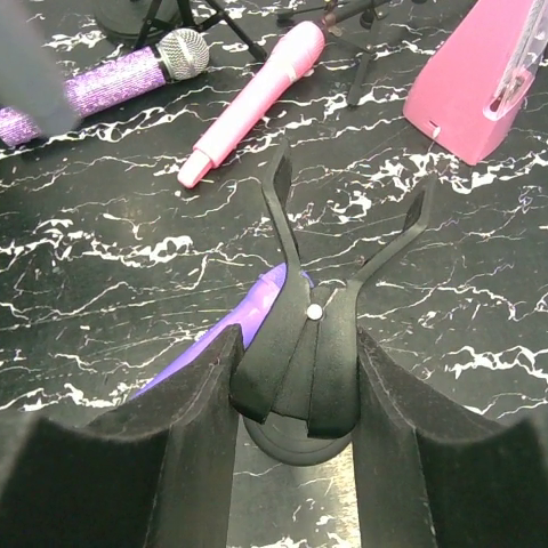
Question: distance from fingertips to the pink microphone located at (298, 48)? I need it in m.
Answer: 0.438 m

